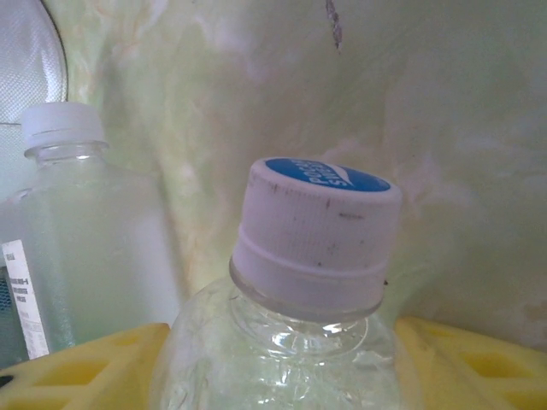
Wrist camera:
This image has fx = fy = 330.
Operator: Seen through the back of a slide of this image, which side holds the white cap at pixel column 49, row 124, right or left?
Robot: Right
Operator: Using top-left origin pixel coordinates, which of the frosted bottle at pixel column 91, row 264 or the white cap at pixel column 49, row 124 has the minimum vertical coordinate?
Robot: The white cap
